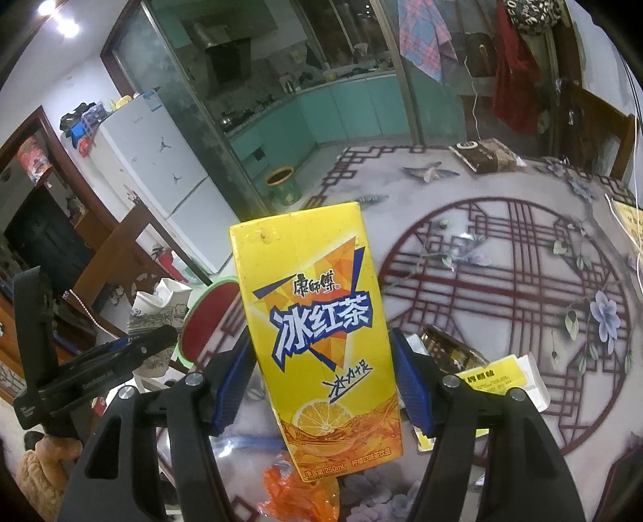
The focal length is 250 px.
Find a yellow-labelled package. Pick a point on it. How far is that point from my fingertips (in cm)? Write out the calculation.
Where the fingertips would meet: at (324, 338), depth ≈ 12.9 cm
Yellow-labelled package: at (311, 298), depth ≈ 10.1 cm
Ahead = object depth - fingertip depth = 10.1 - 12.9 = -2.8 cm
Right of the fingertips ≈ -0.6 cm
Down from the fingertips ≈ -2.5 cm
Total distance = √(ahead² + right² + down²) = √((-2.8)² + (-0.6)² + (-2.5)²) = 3.8 cm
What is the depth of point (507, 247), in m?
0.30
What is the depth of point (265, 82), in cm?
239.2
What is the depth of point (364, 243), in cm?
10.4
